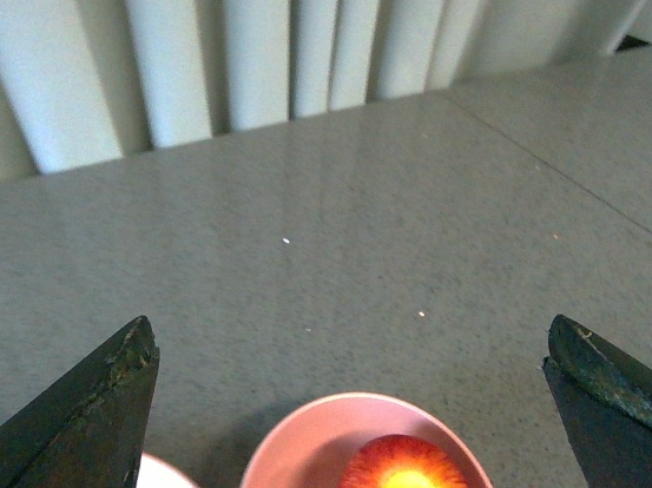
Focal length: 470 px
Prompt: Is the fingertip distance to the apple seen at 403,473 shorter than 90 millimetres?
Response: No.

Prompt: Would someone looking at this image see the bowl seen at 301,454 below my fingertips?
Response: Yes.

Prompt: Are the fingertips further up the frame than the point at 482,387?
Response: Yes.

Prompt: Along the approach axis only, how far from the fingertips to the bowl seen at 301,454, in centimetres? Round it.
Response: 9 centimetres.

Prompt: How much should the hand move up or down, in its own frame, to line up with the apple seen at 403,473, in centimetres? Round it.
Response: Down: 16 centimetres.

